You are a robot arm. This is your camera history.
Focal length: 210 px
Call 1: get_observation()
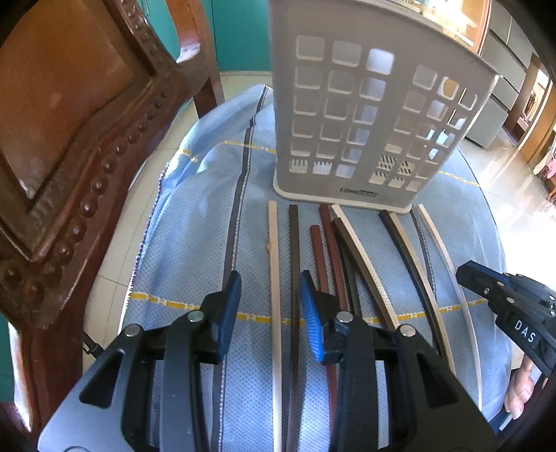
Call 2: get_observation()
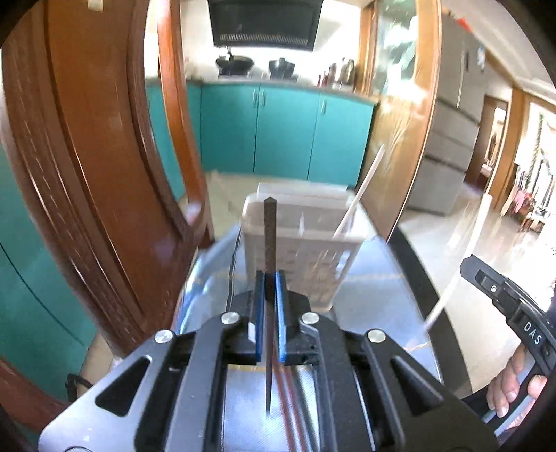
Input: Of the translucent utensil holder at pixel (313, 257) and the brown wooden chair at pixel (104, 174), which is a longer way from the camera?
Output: The translucent utensil holder is the farther one.
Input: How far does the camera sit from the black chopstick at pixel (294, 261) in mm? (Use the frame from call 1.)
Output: The camera is 145 mm from the black chopstick at pixel (294, 261).
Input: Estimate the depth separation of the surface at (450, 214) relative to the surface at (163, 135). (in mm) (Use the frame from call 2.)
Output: Looks like 706 mm.
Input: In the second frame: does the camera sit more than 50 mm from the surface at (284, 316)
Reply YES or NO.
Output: YES
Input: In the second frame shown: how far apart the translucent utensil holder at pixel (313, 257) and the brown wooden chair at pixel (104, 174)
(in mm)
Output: Close to 233 mm.
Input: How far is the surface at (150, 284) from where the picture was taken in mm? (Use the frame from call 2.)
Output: 179 mm.
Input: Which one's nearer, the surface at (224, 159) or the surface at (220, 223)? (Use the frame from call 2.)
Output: The surface at (220, 223), it seems.
